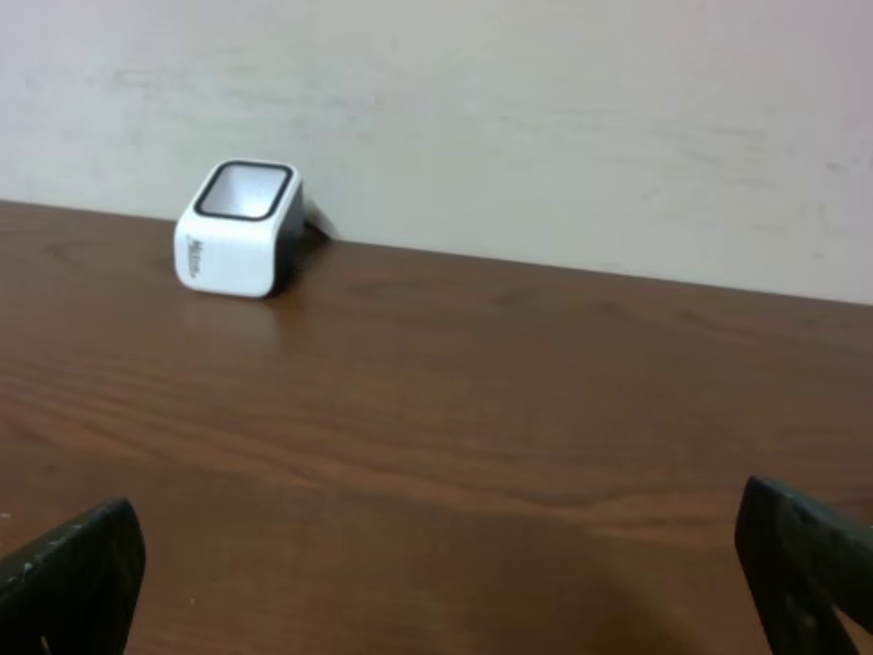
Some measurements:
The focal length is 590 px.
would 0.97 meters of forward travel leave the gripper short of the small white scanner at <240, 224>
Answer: Nope
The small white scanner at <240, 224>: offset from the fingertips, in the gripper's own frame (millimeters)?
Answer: left by 155; down by 54; forward by 399
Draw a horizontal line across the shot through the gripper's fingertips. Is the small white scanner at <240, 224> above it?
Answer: Yep
